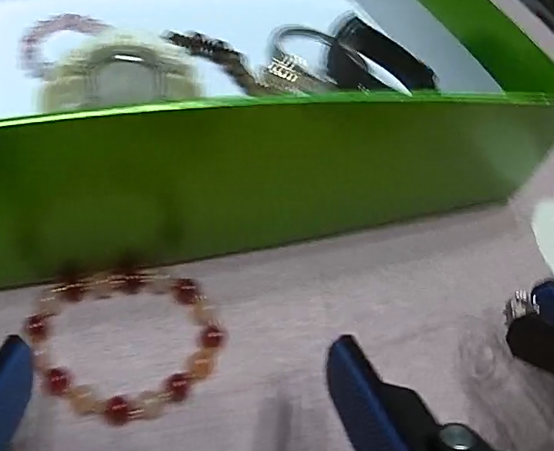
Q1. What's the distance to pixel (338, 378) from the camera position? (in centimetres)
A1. 11.6cm.

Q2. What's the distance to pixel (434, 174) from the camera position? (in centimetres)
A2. 17.5cm.

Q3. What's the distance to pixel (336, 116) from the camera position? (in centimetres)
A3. 12.3cm.

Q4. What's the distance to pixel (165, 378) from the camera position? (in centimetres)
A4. 13.8cm.

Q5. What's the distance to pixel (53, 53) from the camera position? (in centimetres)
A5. 20.6cm.

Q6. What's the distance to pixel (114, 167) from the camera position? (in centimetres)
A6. 10.8cm.

